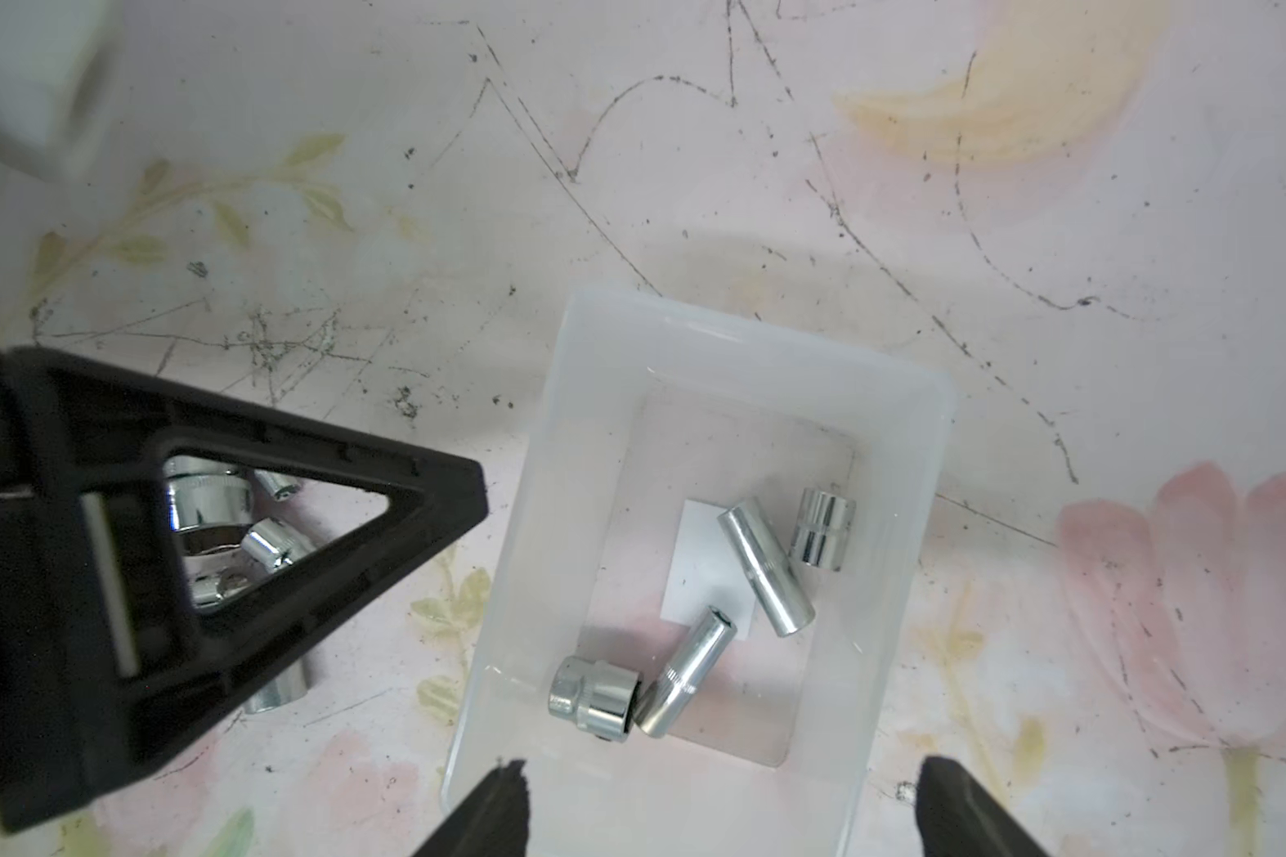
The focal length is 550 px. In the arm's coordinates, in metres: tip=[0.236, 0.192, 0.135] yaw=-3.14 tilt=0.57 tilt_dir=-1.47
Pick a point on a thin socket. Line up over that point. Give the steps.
Thin socket: at (765, 563)
Where the gripper would land: (738, 651)
Offset right in the picture: about 0.010 m
Offset up in the picture: about 0.033 m
Picture right, in the arm's axes = (cos(yaw), sin(yaw)) = (cos(-3.14), sin(-3.14)) = (-1.000, -0.002)
Picture up, in the arm's axes = (-sin(yaw), cos(yaw)) = (0.002, -1.000)
Move = offset right * picture right + offset up * picture up = 0.010 * (-1.000, -0.002) + 0.033 * (0.002, -1.000) = (-0.010, -0.033) m
Goal = tip + move = (0.236, 0.192) + (-0.010, -0.033) = (0.226, 0.159) m
Length of the move = sqrt((-0.010)^2 + (-0.033)^2) = 0.034 m
Lined up already (within 0.02 m)? 0.034 >= 0.02, so no
